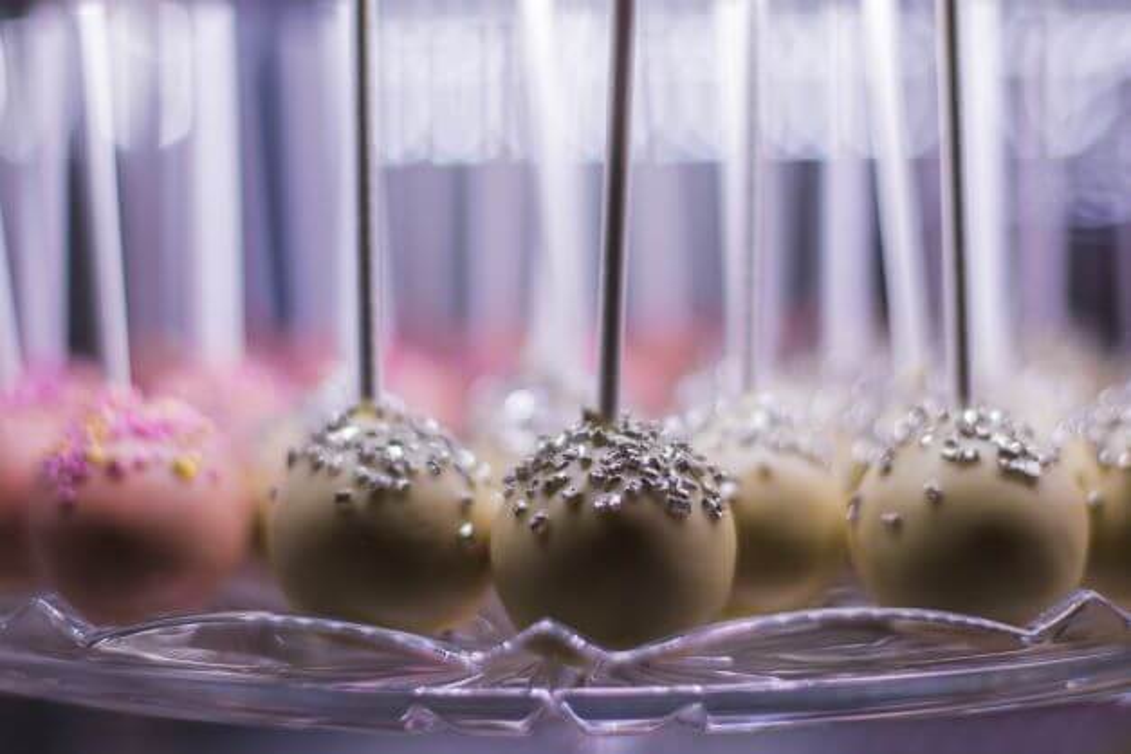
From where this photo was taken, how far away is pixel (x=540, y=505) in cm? 34.8 centimetres
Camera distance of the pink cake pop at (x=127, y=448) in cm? 38.7 centimetres
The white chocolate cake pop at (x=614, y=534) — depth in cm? 34.2 centimetres
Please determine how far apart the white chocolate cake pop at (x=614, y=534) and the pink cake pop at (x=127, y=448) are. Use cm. 9.6 centimetres
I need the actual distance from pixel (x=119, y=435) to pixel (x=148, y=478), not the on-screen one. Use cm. 1.1 centimetres
